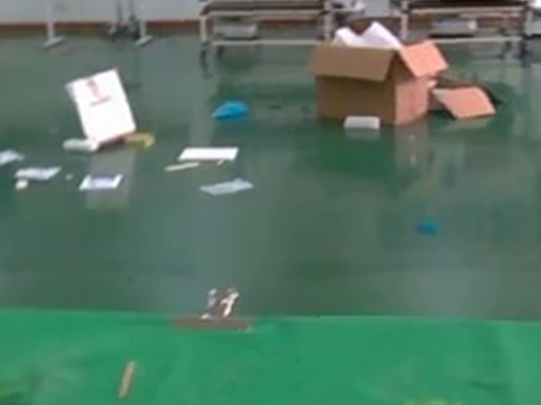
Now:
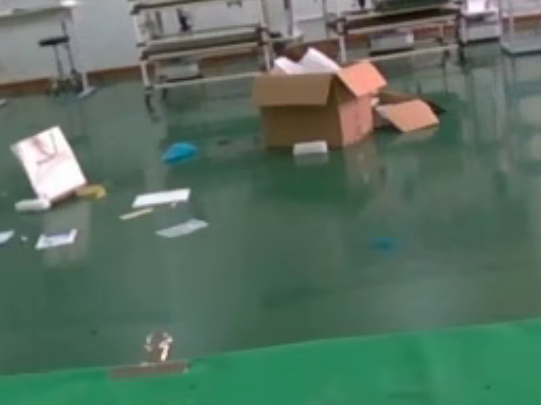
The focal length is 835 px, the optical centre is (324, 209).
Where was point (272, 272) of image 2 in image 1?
[311, 242]
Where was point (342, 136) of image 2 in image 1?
[396, 115]
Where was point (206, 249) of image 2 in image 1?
[249, 210]
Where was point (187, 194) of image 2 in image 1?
[235, 153]
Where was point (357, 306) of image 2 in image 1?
[394, 287]
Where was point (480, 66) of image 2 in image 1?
[540, 62]
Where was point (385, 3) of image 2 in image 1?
out of view
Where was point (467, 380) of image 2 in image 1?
out of view
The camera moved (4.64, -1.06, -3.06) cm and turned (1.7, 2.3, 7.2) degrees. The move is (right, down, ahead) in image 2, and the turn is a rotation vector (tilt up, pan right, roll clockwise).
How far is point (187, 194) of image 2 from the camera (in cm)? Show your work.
Match in image 1: (235, 153)
Lens distortion: small
With the camera's turn undone = (235, 153) rotated by (-1.7, -2.3, -7.2) degrees = (196, 191)
Disparity in x = 196 - 187 = 9 px, too small to triangulate
Depth: about 407.9 cm
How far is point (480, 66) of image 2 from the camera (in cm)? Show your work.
Match in image 1: (540, 62)
Lens distortion: small
With the camera's turn undone = (540, 62) rotated by (-1.7, -2.3, -7.2) degrees = (485, 65)
Disparity in x = 485 - 480 = 5 px, too small to triangulate
Depth: about 636.0 cm
